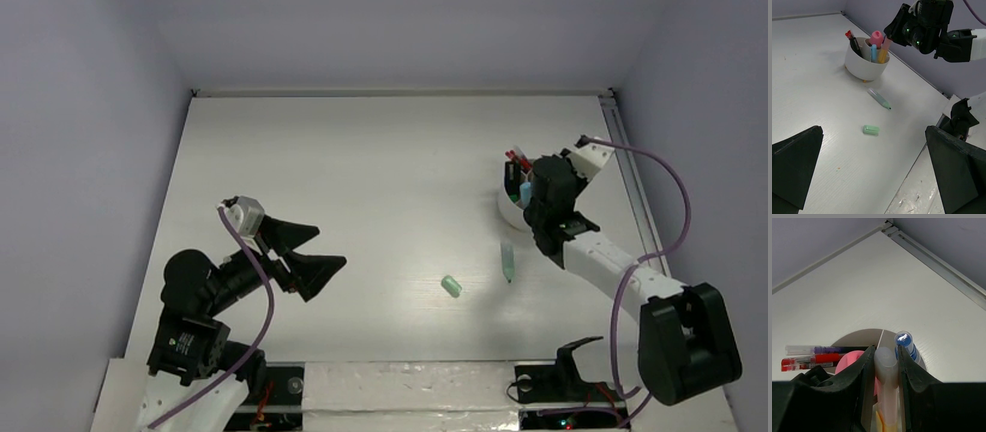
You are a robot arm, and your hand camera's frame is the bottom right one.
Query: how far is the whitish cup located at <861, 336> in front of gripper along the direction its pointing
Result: The whitish cup located at <861, 336> is 0.067 meters ahead.
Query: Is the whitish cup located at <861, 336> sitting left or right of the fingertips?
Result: It's left for the whitish cup located at <861, 336>.
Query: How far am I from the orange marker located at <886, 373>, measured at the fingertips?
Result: Distance is 0.025 meters.
